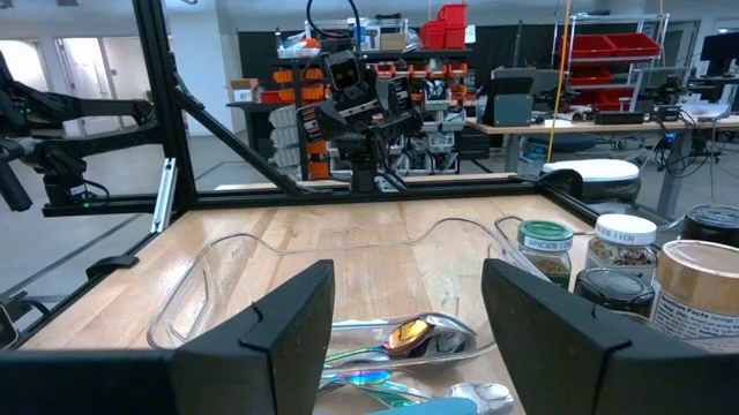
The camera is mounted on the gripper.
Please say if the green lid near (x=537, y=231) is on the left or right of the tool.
Right.

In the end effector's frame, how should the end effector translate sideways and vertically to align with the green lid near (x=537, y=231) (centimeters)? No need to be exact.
16 cm right, then 10 cm down.

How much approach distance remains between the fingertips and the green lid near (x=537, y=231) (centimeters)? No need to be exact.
Approximately 25 cm.

